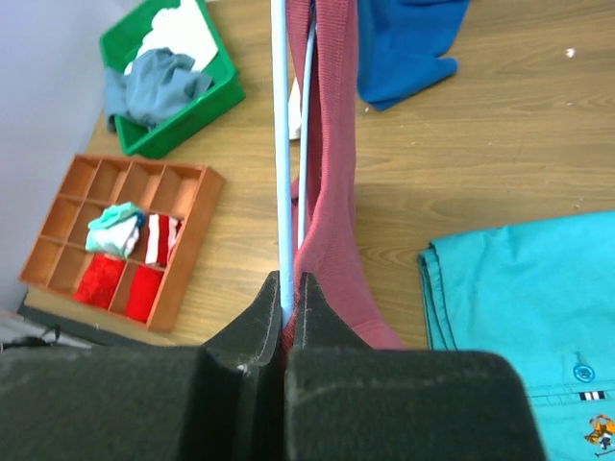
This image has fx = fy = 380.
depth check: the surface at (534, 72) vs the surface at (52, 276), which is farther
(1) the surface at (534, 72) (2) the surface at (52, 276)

(2) the surface at (52, 276)

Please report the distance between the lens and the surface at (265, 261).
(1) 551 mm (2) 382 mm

(1) 551 mm

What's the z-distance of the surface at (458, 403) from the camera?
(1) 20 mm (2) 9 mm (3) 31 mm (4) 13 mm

(3) 31 mm

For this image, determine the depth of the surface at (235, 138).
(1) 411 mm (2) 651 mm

(2) 651 mm

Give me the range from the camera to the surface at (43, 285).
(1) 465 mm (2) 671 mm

(2) 671 mm

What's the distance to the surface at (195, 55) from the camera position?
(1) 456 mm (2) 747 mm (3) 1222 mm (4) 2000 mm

(2) 747 mm

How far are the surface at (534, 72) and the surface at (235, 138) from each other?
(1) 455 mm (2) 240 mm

(1) 455 mm

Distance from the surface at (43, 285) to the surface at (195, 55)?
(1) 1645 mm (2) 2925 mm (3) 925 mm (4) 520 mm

(4) 520 mm

